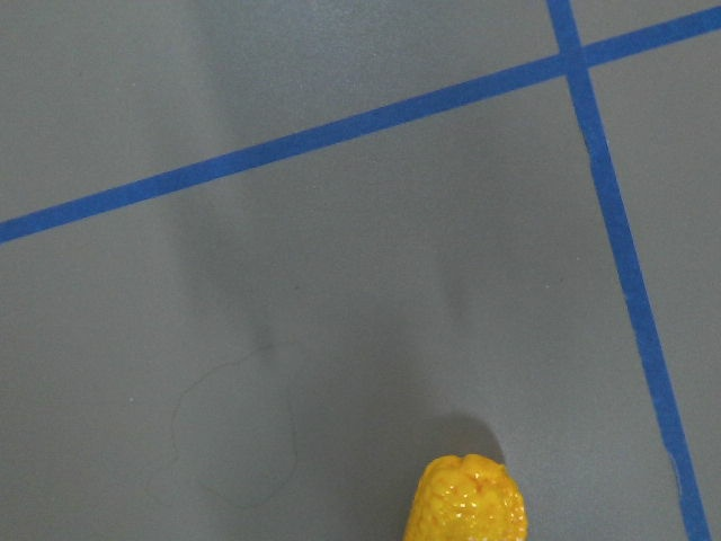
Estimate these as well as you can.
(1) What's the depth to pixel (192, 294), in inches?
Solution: It's roughly 10.0in from the lens.
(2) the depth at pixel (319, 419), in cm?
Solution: Close to 25.1cm.
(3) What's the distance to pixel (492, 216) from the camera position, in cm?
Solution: It's 24.1cm away.
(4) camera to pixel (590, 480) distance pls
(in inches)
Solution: The camera is 9.5in from pixel (590, 480).
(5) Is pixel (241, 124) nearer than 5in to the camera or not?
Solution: no
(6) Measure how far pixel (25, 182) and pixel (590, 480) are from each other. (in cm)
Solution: The distance is about 30.9cm.
